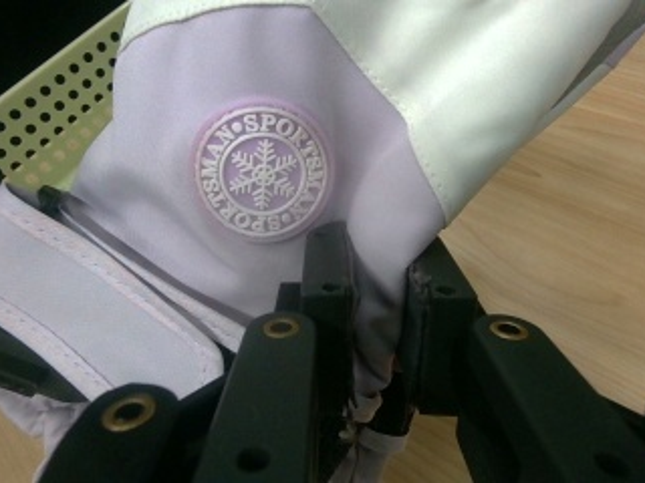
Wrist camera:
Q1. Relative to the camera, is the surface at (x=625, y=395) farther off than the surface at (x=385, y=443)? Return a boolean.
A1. True

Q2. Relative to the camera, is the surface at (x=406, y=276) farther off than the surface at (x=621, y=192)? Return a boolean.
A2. False

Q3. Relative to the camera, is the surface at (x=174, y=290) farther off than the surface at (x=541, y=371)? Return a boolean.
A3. True

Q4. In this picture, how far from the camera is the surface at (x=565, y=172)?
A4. 29 cm.

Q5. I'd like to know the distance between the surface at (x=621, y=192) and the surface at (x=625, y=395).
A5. 13 cm.

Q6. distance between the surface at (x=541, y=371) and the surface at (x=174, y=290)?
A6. 7 cm.

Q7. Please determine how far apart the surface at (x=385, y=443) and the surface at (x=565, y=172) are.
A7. 25 cm.

